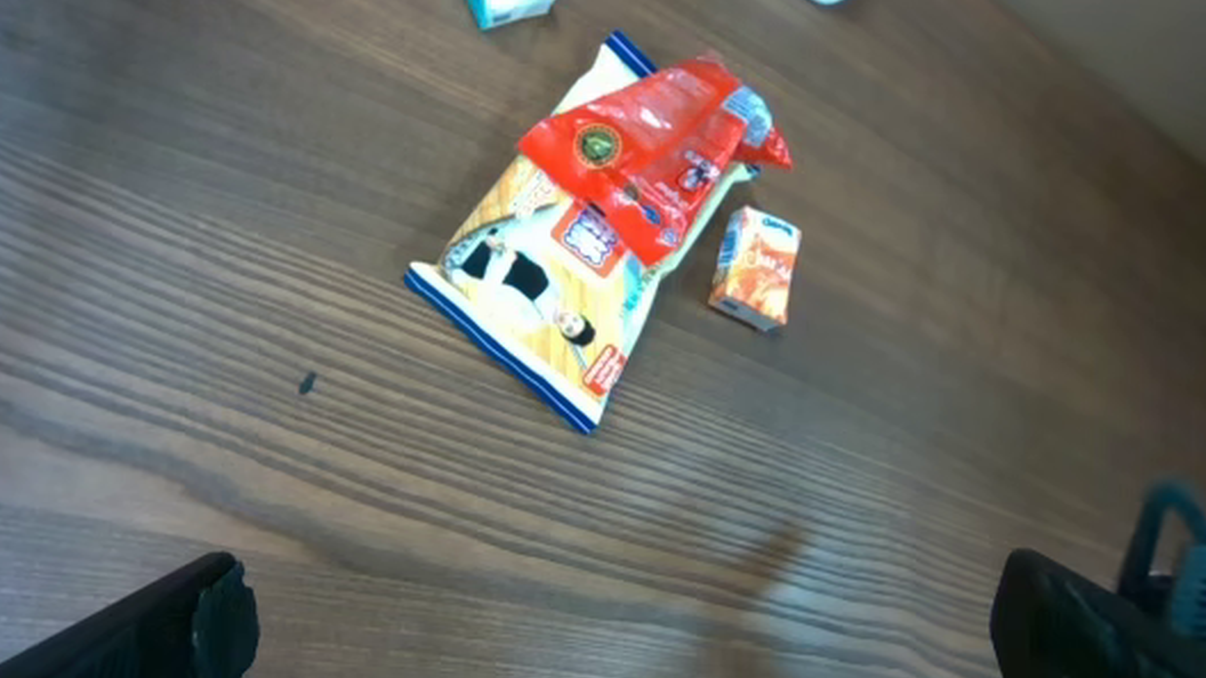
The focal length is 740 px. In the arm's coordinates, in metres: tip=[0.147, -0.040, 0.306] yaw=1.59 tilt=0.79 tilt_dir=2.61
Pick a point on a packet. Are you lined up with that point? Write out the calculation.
Packet: pixel (540, 284)
Going straight down, the gripper lands at: (321, 503)
Gap right in the picture ≈ 0.100 m
Gap up in the picture ≈ 0.120 m
Picture right, in the arm's axes = (cos(yaw), sin(yaw)) = (cos(1.59), sin(1.59)) = (-0.019, 1.000)
Picture up, in the arm's axes = (-sin(yaw), cos(yaw)) = (-1.000, -0.019)
Move = gap right · picture right + gap up · picture up = 0.100 · (-0.019, 1.000) + 0.120 · (-1.000, -0.019) = (-0.122, 0.098) m
New position = tip + move = (0.147, -0.040) + (-0.122, 0.098) = (0.025, 0.058) m
Distance to move = √((-0.122)² + 0.098²) = 0.156 m
Lined up (within 0.02 m)? 0.156 ≥ 0.02, so no
